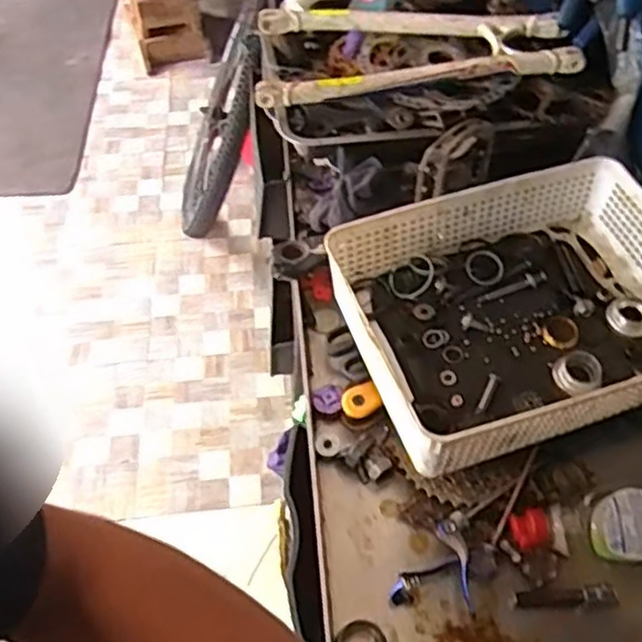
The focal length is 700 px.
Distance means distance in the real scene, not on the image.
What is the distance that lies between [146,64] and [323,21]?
178.0cm

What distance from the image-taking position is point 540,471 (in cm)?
65.0

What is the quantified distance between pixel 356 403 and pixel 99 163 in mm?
1742

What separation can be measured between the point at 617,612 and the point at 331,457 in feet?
0.896

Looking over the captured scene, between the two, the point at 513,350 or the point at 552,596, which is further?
the point at 513,350

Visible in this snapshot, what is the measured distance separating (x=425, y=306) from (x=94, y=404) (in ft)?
3.894

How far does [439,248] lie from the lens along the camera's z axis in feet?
2.407

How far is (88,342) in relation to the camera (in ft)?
5.817

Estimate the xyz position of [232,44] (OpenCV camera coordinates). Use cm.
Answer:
(-25.0, -78.9, 196.5)

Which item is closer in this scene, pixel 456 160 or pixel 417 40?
pixel 456 160

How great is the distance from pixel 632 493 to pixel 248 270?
4.753 feet

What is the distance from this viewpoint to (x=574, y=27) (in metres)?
0.820

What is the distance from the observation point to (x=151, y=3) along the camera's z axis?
2289 mm

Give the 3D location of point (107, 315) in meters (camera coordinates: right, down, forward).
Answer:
(-0.553, -0.017, 1.852)

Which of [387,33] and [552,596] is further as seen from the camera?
[387,33]

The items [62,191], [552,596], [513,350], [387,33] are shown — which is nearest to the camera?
[552,596]

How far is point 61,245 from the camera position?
1.941 meters

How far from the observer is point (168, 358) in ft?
5.745

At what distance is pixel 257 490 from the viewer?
60.42 inches

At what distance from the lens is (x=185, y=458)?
1591 millimetres

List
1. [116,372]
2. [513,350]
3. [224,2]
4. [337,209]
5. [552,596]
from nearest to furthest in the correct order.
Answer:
[552,596]
[513,350]
[337,209]
[116,372]
[224,2]

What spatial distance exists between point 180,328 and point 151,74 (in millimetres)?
1106

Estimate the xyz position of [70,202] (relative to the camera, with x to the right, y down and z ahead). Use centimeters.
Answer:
(-72.3, -34.6, 204.2)
